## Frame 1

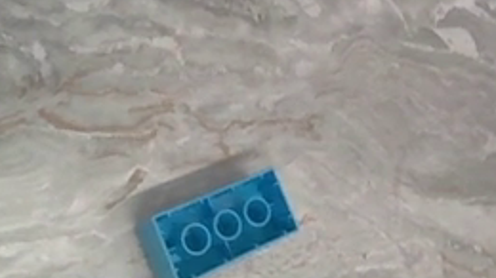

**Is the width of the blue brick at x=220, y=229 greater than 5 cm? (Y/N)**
N.

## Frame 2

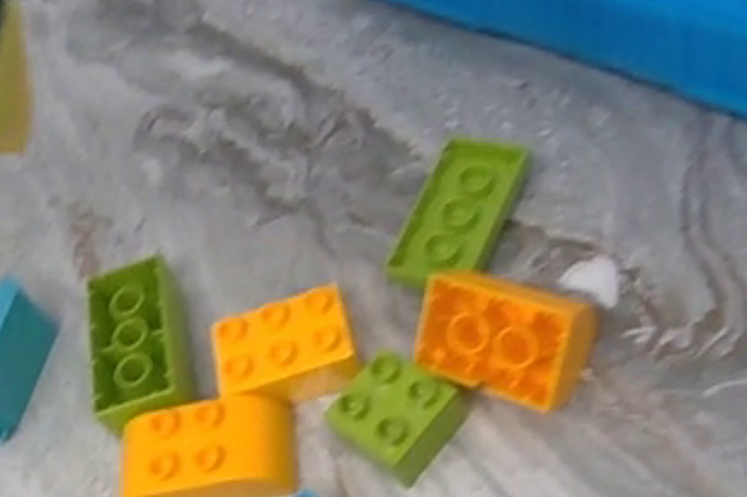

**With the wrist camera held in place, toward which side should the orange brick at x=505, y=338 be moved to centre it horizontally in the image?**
left

